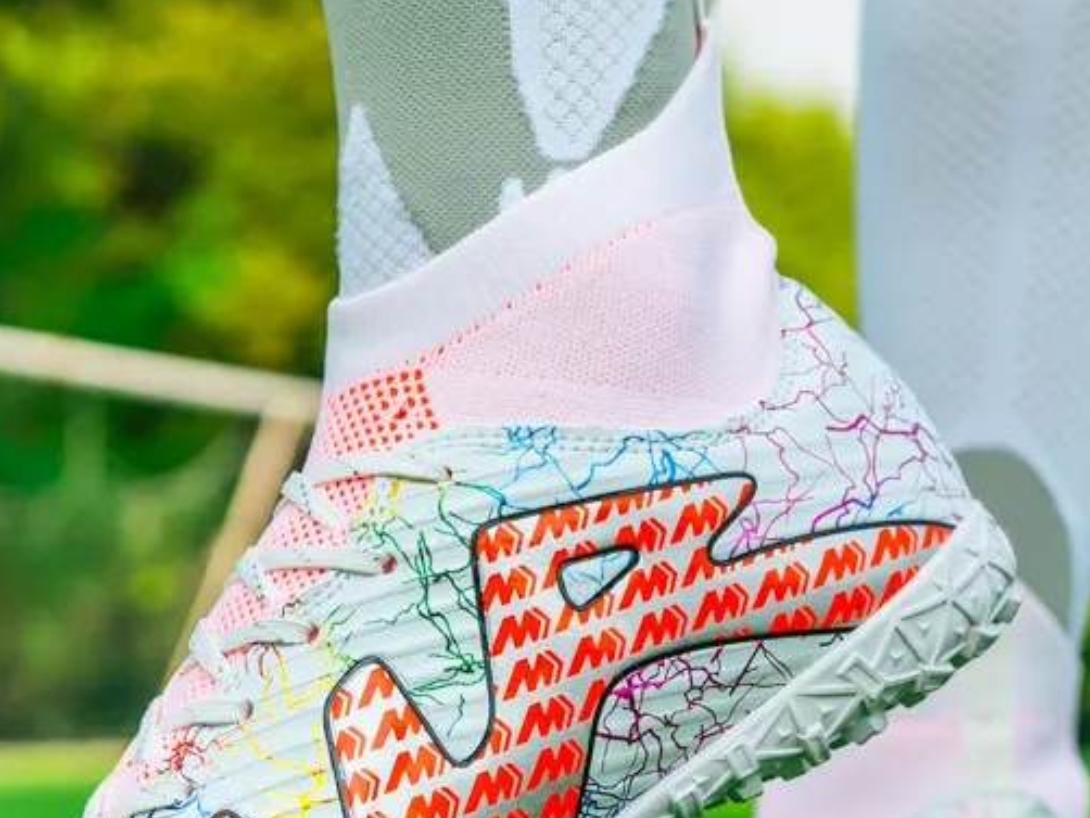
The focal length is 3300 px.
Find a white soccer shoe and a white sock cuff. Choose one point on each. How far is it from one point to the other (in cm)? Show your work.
White soccer shoe: at (444, 701), depth ≈ 65.1 cm
White sock cuff: at (548, 228), depth ≈ 67.1 cm
Offset in the image plane ≈ 9.7 cm
Depth offset = 67.1 − 65.1 = 2.0 cm
Distance = √(offset in the image plane² + depth offset²) = √(9.7² + 2.0²) = 9.9 cm
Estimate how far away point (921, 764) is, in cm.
85.0
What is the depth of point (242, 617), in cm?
68.0
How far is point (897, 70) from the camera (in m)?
0.86
